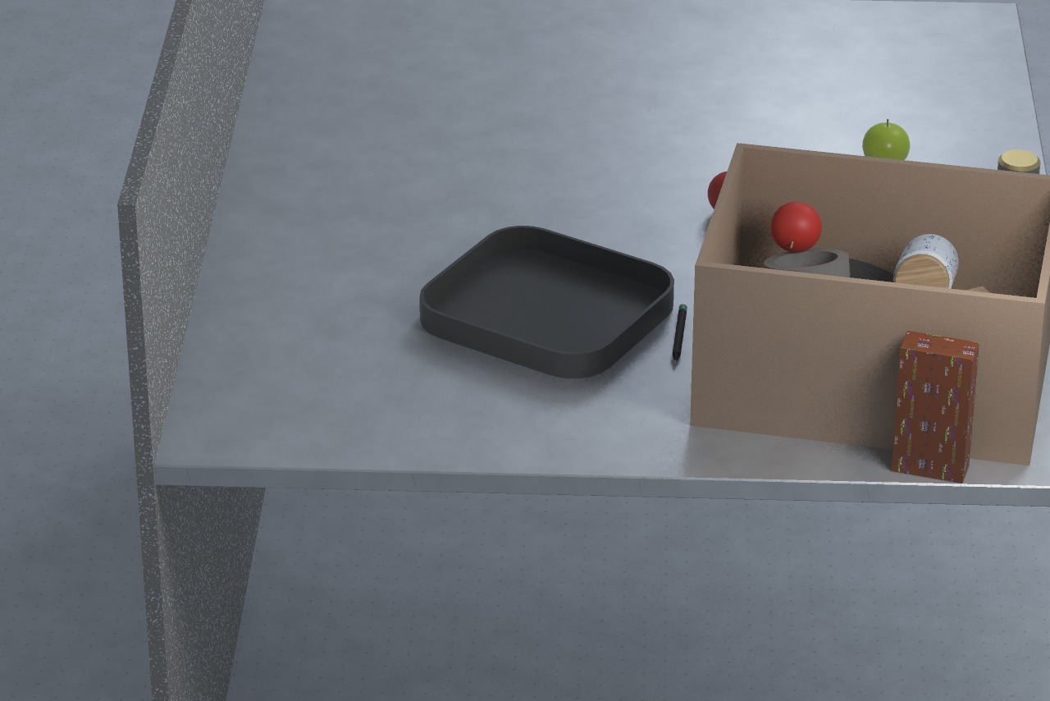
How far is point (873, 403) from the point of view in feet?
13.223

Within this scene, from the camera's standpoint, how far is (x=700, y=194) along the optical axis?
4.571m

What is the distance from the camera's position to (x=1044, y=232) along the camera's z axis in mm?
4196

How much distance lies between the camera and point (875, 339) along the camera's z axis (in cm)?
398.5

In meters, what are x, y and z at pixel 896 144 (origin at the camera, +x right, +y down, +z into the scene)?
(0.492, -0.273, 4.596)

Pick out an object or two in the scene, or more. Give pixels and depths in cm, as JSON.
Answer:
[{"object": "tray", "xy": [547, 301], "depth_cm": 433.5}, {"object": "jar", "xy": [928, 263], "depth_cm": 401.7}]

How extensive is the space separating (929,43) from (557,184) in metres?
0.674

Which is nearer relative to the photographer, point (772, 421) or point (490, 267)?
point (772, 421)

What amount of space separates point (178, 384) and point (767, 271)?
736 millimetres

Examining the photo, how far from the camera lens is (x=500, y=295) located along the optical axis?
4346 millimetres

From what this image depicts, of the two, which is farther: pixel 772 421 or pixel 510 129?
pixel 510 129

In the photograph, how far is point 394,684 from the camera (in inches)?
189.41

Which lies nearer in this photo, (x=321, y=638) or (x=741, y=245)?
(x=741, y=245)

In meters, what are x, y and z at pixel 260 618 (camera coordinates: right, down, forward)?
(-0.377, 0.381, 4.942)

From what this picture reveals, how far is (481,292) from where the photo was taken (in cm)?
435.3

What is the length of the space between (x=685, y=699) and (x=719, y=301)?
948 millimetres

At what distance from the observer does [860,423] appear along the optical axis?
404.9cm

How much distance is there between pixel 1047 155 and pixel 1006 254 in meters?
1.924
